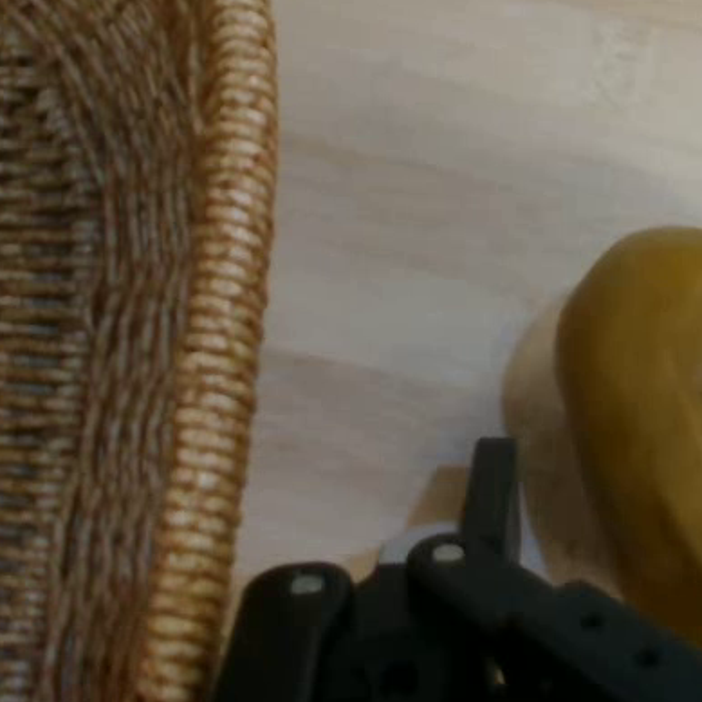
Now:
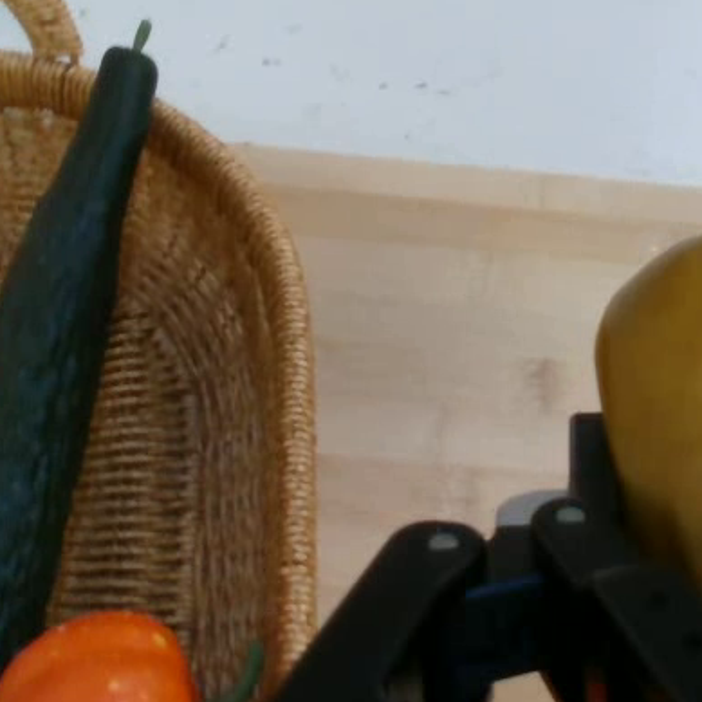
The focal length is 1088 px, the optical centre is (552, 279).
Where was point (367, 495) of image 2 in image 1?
[378, 439]
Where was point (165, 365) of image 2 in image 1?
[50, 157]
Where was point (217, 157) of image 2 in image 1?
out of view
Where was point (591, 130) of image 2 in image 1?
out of view
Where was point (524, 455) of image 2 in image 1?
hidden
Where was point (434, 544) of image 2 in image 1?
on the gripper
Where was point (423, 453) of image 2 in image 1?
[484, 376]
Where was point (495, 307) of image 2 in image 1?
[640, 126]
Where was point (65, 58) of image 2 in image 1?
out of view
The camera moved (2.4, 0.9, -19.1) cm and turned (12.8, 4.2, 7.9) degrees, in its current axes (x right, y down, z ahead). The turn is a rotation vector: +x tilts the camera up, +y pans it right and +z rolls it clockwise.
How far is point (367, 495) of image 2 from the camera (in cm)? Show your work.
Same point in image 1: (378, 439)
Lens distortion: small
Without the rotation = (378, 439) rotated by (-12.8, -4.2, -7.9) degrees = (324, 735)
Disparity in y = 735 - 495 = 240 px
Pixels from centre = 735 - 279 = 456 px
Depth = (focal length * move down - pixels from centre * move ahead) / disparity = (1088 * 0.9 - 456 * (-19.1)) / 240 = (979.2 - (-8709.6)) / 240 = 9688.8 / 240 = 40.4 cm
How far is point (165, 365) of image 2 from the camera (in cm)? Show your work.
Same point in image 1: (50, 157)
Lens distortion: small
Without the rotation = (50, 157) rotated by (-12.8, -4.2, -7.9) degrees = (-50, 480)
Disparity in x = -50 - 165 = -215 px
Pixels from centre = -50 - 552 = -602 px
Depth = (focal length * move right - pixels from centre * move ahead) / disparity = (1088 * 2.4 - (-602) * (-19.1)) / (-215) = (2611.2 - 11498.2) / (-215) = -8887 / (-215) = 41.3 cm
